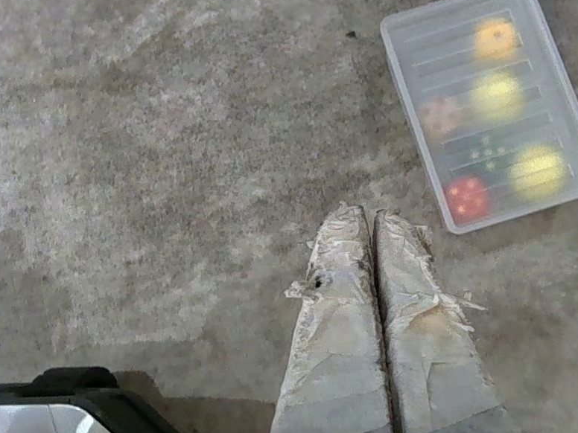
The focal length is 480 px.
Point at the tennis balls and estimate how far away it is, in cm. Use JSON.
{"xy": [539, 172], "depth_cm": 55.7}
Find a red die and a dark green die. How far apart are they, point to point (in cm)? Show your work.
Red die: at (466, 199), depth ~ 56.1 cm
Dark green die: at (483, 152), depth ~ 56.6 cm
Difference in the image plane ~ 5.9 cm
Depth difference = 56.6 - 56.1 = 0.5 cm
Total distance = sqrt(difference in the image plane**2 + depth difference**2) = sqrt(5.9**2 + 0.5**2) = 5.9 cm
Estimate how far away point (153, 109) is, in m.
0.660
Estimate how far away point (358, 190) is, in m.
0.625
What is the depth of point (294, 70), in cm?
65.1
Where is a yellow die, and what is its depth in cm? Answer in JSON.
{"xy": [494, 38], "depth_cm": 57.6}
